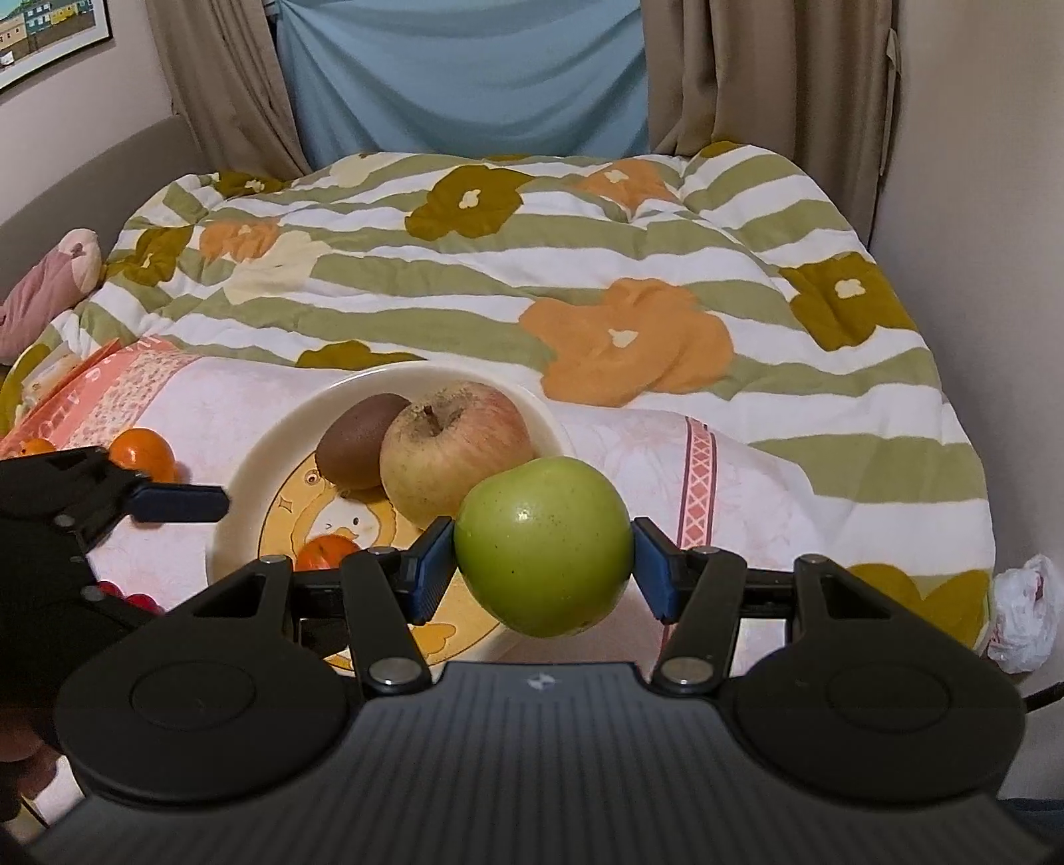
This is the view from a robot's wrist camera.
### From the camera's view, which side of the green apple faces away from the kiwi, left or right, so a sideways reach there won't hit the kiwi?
Right.

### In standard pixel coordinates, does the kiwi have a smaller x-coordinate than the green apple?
Yes.

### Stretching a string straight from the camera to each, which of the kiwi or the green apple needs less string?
The green apple.

